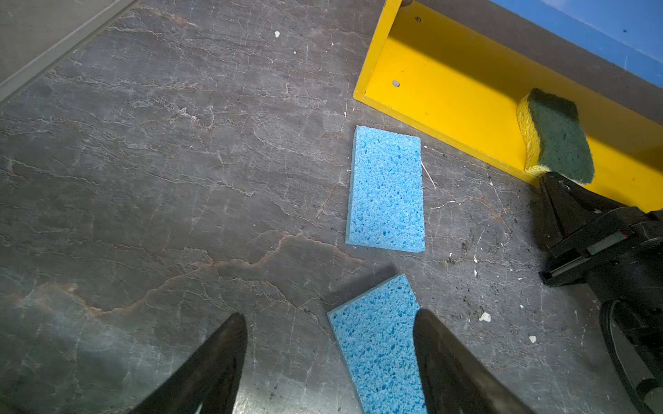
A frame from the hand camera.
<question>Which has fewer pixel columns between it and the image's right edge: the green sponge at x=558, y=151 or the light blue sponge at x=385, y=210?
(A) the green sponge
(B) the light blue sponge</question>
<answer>(A)</answer>
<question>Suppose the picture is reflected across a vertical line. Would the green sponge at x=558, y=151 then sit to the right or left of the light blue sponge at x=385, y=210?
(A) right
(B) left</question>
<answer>(B)</answer>
